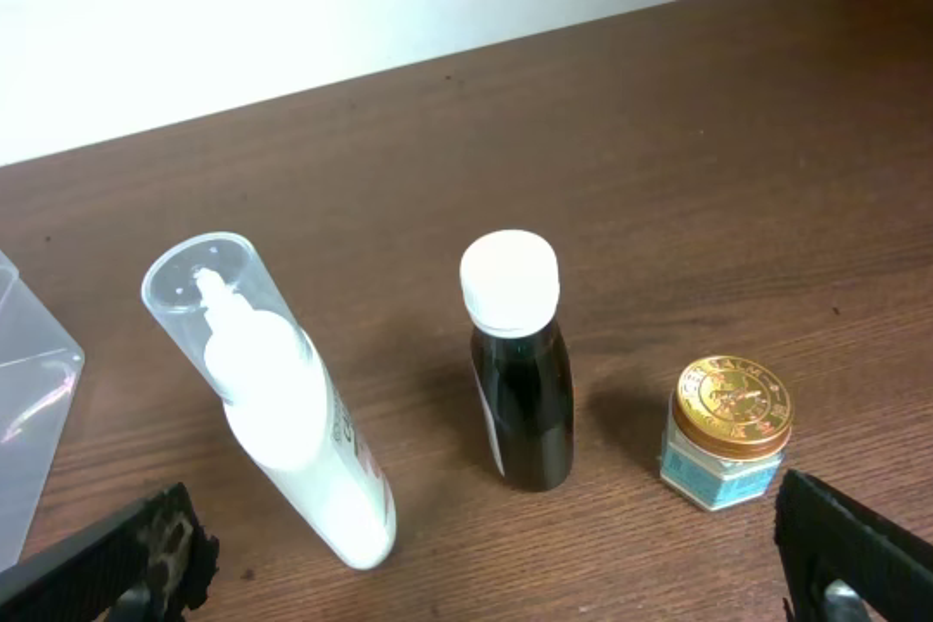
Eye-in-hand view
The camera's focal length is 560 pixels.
Which way across the photo must the white bottle be dragged so that it reaches the white cap @ [508, 261]? Pick right or left.
(A) left
(B) right
(B) right
Would the white cap @ [508, 261] be narrow enough to fit between fingers spread 0.01 meters apart?
(A) Yes
(B) No
(B) No
In the robot's view, is the white bottle narrower than 0.012 meters?
(A) No
(B) Yes
(A) No
